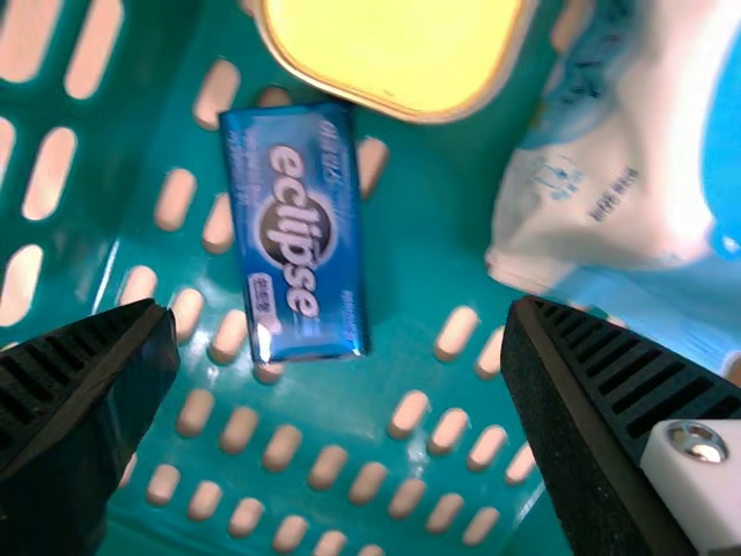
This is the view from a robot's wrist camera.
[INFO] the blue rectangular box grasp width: 4 centimetres
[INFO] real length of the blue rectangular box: 8 centimetres
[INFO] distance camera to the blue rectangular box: 13 centimetres
